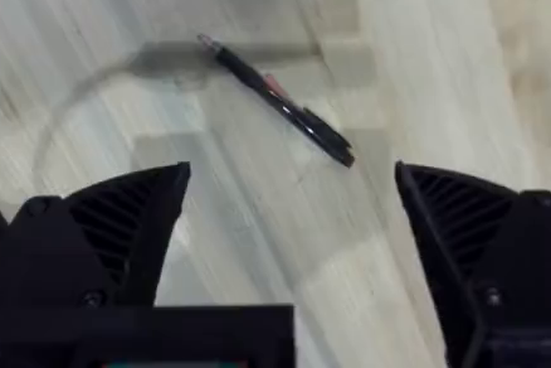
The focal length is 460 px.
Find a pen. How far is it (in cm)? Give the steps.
Position in the image: (283, 103)
Endpoints: (203, 35), (354, 160)
Span in the image = √((354 - 203)² + (160 - 35)²) = 196 px
Physical span ≈ 14.3 cm
Depth = focal length · physical span / span in the image = 460 · 14.3 / 196 = 33.6 cm
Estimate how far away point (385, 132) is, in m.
0.354
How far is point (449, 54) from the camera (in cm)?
34.8
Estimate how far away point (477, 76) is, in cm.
35.7
